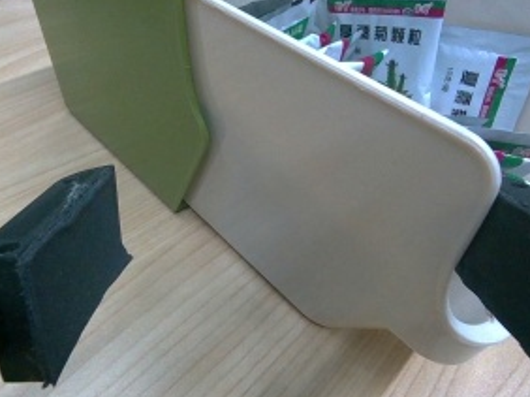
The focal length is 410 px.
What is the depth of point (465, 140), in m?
0.071
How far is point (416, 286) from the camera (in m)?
0.099
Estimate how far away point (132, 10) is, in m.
0.141
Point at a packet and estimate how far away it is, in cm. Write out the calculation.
Position in the image: (487, 59)
Endpoints: (480, 117), (495, 32)
Size in the image = √((495 - 480)² + (117 - 32)²) = 86 px
Physical size ≈ 3.8 cm
Distance from the camera = focal length × physical size / size in the image = 410 × 3.8 / 86 = 18.1 cm
